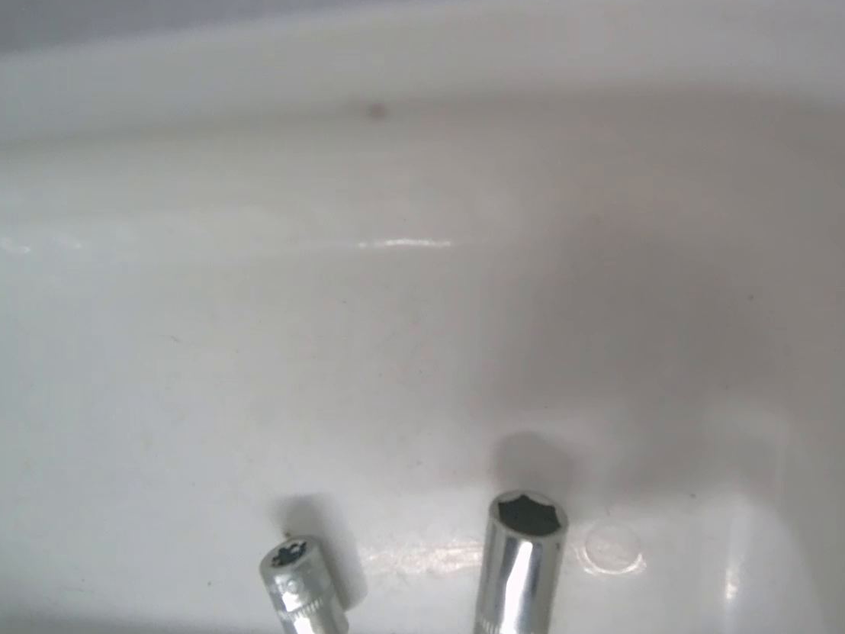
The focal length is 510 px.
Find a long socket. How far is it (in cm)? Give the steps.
Location: (512, 611)
Endpoints: (476, 603), (550, 615)
Size in the image = sqrt((550 - 476)**2 + (615 - 603)**2) = 75 px
Actual size ~ 1.6 cm
Distance from the camera = focal length * actual size / size in the image = 510 * 1.6 / 75 = 10.9 cm
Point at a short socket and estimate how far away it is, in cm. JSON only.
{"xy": [303, 601], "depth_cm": 12.6}
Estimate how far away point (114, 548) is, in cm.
13.7
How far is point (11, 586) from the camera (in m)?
0.152
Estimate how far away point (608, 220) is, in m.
0.091
